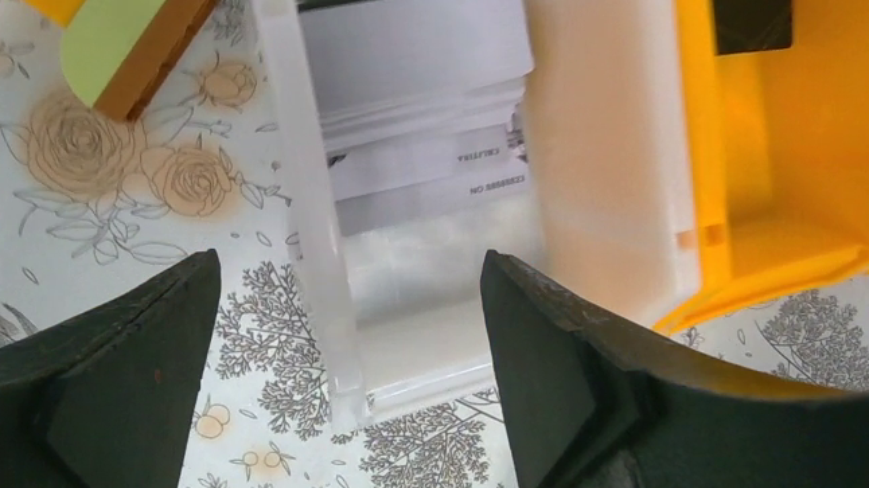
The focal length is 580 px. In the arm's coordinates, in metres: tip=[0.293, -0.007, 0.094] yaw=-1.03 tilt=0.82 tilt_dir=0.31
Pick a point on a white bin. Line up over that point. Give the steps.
White bin: at (389, 281)
Where the gripper would land: (349, 263)
Offset right in the picture ≈ 0.035 m
Offset up in the picture ≈ -0.026 m
Picture right, in the arm's axes = (cos(yaw), sin(yaw)) = (cos(-1.03), sin(-1.03)) = (0.515, -0.857)
Picture up, in the arm's axes = (-sin(yaw), cos(yaw)) = (0.857, 0.515)
Move = offset right × picture right + offset up × picture up = 0.035 × (0.515, -0.857) + (-0.026) × (0.857, 0.515) = (-0.004, -0.043) m
Goal = tip + move = (0.293, -0.007) + (-0.004, -0.043) = (0.289, -0.050) m
Distance to move = √((-0.004)² + (-0.043)²) = 0.043 m
Lined up to begin with (within 0.02 m)? 0.043 ≥ 0.02, so no
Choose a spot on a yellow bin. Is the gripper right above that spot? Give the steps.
Yellow bin: at (809, 113)
Where the gripper would land: (349, 263)
Offset right in the picture ≈ 0.219 m
Offset up in the picture ≈ 0.046 m
Picture right, in the arm's axes = (cos(yaw), sin(yaw)) = (cos(-1.03), sin(-1.03)) = (0.515, -0.857)
Picture up, in the arm's axes = (-sin(yaw), cos(yaw)) = (0.857, 0.515)
Move = offset right × picture right + offset up × picture up = 0.219 × (0.515, -0.857) + 0.046 × (0.857, 0.515) = (0.152, -0.164) m
Goal = tip + move = (0.293, -0.007) + (0.152, -0.164) = (0.445, -0.171) m
Distance to move = √(0.152² + (-0.164)²) = 0.224 m
Lined up (within 0.02 m)? 0.224 ≥ 0.02, so no
